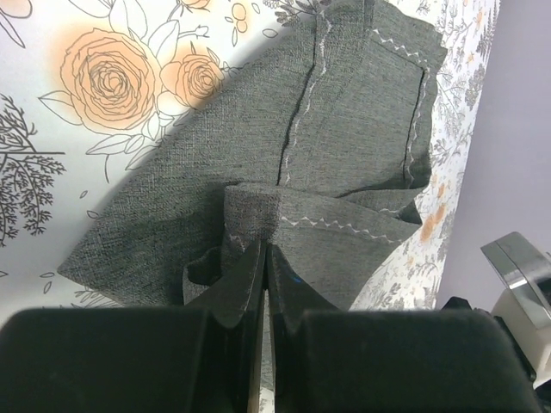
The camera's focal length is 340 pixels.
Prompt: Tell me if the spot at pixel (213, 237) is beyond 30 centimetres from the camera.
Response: no

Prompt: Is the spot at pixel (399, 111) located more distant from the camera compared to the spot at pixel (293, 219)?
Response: yes

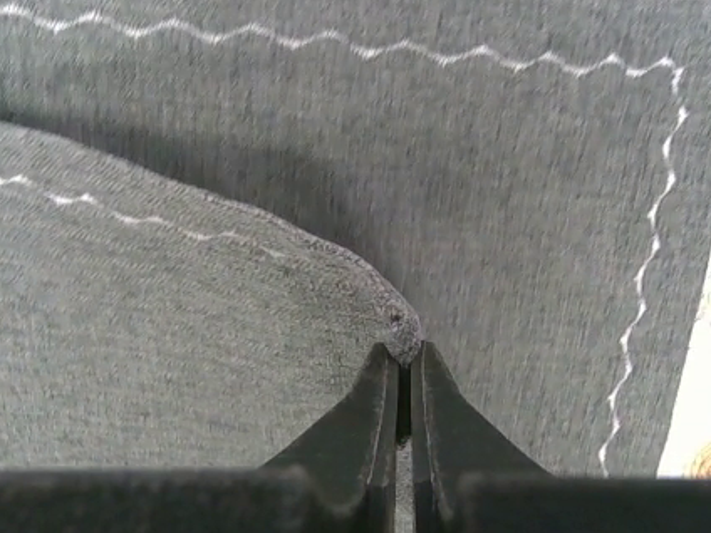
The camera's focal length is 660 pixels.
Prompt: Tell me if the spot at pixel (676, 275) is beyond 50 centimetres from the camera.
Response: no

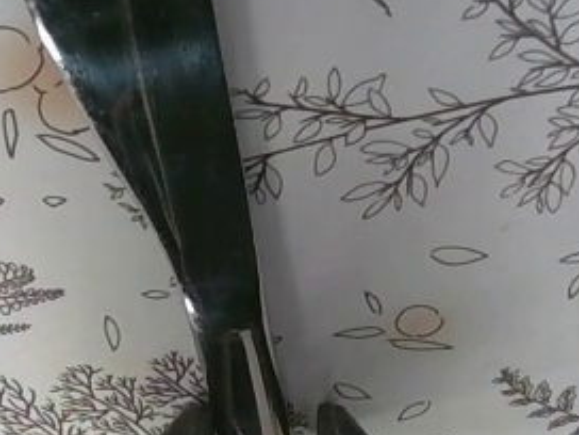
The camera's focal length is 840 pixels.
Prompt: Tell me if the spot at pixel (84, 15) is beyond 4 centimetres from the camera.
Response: yes

